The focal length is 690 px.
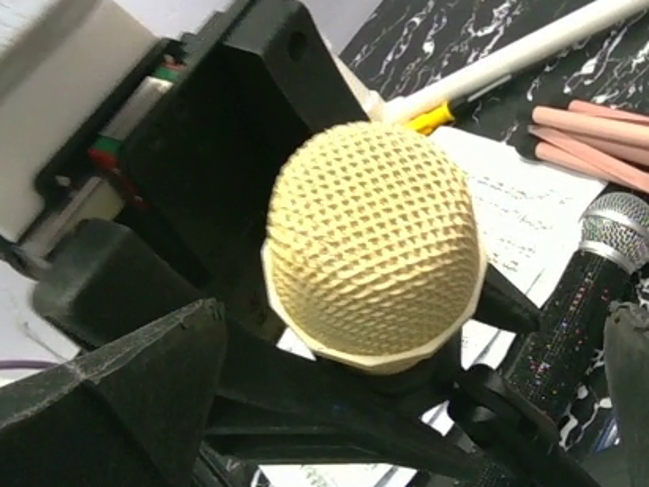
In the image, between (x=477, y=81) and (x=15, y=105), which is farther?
(x=477, y=81)

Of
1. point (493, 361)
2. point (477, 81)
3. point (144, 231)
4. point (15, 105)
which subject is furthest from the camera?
point (477, 81)

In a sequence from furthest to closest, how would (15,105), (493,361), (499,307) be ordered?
1. (493,361)
2. (499,307)
3. (15,105)

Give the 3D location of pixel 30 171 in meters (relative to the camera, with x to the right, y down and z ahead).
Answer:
(-0.061, -0.015, 0.156)

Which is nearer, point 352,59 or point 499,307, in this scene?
point 499,307

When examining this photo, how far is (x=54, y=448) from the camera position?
0.299 ft

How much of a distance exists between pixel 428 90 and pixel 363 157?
21.64 inches

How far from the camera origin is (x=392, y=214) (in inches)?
5.07

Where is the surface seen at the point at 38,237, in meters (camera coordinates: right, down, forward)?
(-0.060, -0.001, 0.159)

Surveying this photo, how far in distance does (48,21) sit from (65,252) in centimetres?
4.6

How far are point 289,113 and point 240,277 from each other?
1.93 inches

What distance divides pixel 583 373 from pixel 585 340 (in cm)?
2.0

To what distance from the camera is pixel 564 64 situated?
0.590 metres

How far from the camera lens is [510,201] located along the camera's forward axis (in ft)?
1.745

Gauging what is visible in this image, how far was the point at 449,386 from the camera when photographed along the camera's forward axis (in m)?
0.199

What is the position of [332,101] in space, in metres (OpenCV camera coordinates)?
(0.003, -0.038, 0.186)

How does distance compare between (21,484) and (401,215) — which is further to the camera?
(401,215)

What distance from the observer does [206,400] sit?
14.3 centimetres

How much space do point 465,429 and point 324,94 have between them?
4.28 inches

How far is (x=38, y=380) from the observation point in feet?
0.350

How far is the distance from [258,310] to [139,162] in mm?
61

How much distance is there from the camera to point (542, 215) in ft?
1.639

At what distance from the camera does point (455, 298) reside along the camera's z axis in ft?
0.439
